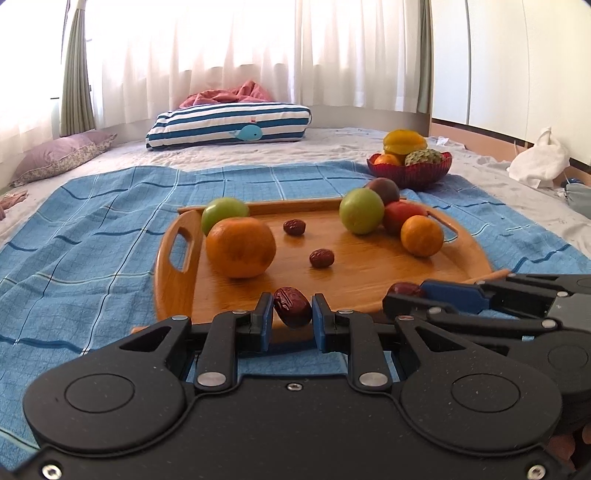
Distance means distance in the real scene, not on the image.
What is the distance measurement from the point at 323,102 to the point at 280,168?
1173 millimetres

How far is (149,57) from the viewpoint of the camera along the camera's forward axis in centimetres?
122.4

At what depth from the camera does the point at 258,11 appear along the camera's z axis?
124.4cm

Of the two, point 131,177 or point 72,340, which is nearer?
point 72,340

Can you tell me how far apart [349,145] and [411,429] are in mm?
1093

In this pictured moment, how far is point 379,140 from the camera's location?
1.209 meters

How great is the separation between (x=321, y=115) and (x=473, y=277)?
60.96 inches

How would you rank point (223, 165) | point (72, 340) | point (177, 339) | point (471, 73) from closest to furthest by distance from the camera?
point (177, 339) → point (72, 340) → point (223, 165) → point (471, 73)

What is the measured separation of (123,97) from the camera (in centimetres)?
129.2

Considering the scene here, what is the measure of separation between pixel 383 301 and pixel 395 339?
0.085m

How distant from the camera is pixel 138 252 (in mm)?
301

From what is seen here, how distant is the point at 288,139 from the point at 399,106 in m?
1.012

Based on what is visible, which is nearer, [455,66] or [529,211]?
[529,211]

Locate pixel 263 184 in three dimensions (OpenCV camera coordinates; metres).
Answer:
(-0.064, -0.100, 0.555)

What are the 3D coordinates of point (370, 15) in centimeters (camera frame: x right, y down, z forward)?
(48.8, -140.6, 132.2)

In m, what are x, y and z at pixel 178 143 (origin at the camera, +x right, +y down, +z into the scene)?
(-0.485, -0.371, 1.035)

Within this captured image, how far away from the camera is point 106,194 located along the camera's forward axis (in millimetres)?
480

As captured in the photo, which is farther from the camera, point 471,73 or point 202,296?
point 471,73

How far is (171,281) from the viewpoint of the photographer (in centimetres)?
22.7

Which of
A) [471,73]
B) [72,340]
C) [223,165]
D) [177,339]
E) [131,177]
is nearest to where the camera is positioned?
[177,339]

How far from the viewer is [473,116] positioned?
44.39 inches

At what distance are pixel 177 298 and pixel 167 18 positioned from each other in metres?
1.744

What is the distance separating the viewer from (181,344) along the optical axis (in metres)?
0.081
